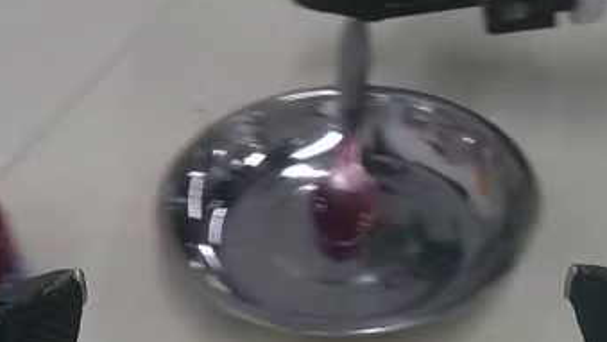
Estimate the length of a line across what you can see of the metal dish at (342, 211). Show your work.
Physical size: about 13.7 cm
Edge pixels: (161, 224), (538, 198)
Apparent size = sqrt((538 - 161)^2 + (224 - 198)^2) = 378 px
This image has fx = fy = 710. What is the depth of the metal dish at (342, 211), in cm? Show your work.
Distance = focal length * physical size / apparent size = 710 * 13.7 / 378 = 25.7 cm
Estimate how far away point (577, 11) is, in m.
0.26
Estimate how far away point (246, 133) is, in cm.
30.6
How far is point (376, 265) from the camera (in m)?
0.27
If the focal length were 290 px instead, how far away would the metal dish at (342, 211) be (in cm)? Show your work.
Distance = focal length * physical size / apparent size = 290 * 13.7 / 378 = 10.5 cm
